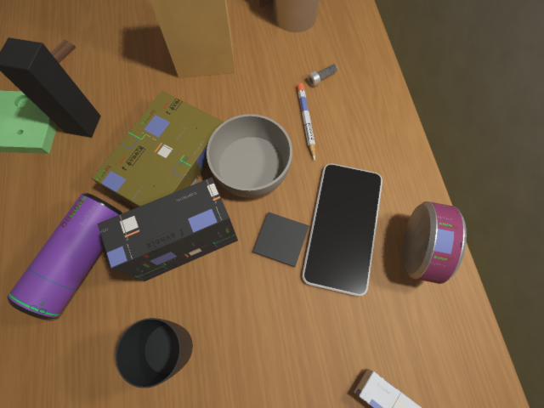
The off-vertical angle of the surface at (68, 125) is 0°.
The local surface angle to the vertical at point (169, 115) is 90°.
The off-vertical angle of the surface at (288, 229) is 90°.
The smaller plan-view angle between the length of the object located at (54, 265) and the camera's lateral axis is 64°.
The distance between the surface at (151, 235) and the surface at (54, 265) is 5in.
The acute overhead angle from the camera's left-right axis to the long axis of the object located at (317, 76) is 32°.
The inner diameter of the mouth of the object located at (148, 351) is 2in.
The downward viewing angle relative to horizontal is 70°.
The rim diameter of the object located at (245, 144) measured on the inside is 4in.
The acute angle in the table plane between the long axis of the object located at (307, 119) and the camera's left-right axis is 82°.
